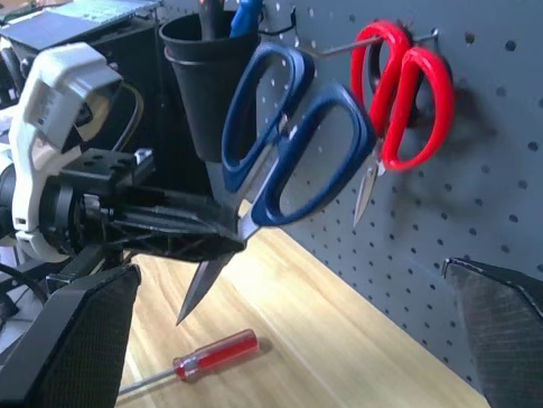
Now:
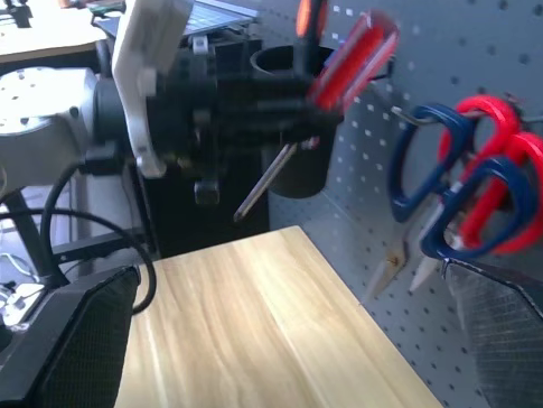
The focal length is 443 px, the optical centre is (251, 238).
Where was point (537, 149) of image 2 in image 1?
[428, 63]
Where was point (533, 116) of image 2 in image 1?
[423, 34]
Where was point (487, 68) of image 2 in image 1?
[377, 0]
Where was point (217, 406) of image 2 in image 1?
[194, 377]
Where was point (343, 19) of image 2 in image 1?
out of view
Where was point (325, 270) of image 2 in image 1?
[274, 232]
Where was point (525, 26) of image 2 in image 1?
out of view
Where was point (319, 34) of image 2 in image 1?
out of view
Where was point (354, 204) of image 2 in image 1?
hidden
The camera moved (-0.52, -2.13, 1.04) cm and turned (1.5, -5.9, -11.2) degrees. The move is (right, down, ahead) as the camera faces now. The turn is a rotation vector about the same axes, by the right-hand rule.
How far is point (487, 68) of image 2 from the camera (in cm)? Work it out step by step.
Match in image 1: (377, 0)
Lens distortion: small
With the camera's turn undone = (377, 0) rotated by (-1.5, 5.9, 11.2) degrees = (470, 39)
Shift in y = 39 - 68 = -29 px
Pixels from centre = 39 - 238 = -199 px
Depth = (focal length × move down - pixels from centre × move ahead) / shift = (443 × (-2.13) - (-199) × 1.04) / (-29) = (-943.59 - (-206.96)) / (-29) = -736.63 / (-29) = 25.4 cm
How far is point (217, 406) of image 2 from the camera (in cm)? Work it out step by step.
Match in image 1: (194, 377)
Lens distortion: small
With the camera's turn undone = (194, 377) rotated by (-1.5, 5.9, 11.2) degrees = (212, 379)
Shift in y = 379 - 406 = -27 px
Pixels from centre = 379 - 238 = 141 px
Depth = (focal length × move down - pixels from centre × move ahead) / shift = (443 × (-2.13) - 141 × 1.04) / (-27) = (-943.59 - 146.64) / (-27) = -1090.23 / (-27) = 40.4 cm
